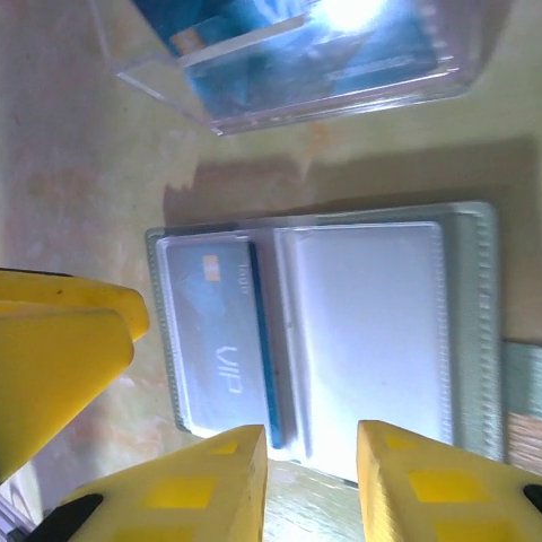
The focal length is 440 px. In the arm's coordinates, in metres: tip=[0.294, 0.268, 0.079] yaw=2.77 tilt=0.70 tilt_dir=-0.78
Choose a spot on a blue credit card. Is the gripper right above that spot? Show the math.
Blue credit card: at (226, 369)
Where the gripper would land: (421, 361)
Gap right in the picture ≈ -0.086 m
Gap up in the picture ≈ -0.022 m
Picture right, in the arm's axes = (cos(yaw), sin(yaw)) = (cos(2.77), sin(2.77)) = (-0.932, 0.363)
Picture up, in the arm's axes = (-sin(yaw), cos(yaw)) = (-0.363, -0.932)
Move = gap right × picture right + gap up × picture up = -0.086 × (-0.932, 0.363) + (-0.022) × (-0.363, -0.932) = (0.088, -0.011) m
New position = tip + move = (0.294, 0.268) + (0.088, -0.011) = (0.382, 0.257) m
Length of the move = √(0.088² + (-0.011)²) = 0.089 m
Lined up (within 0.02 m)? 0.089 ≥ 0.02, so no
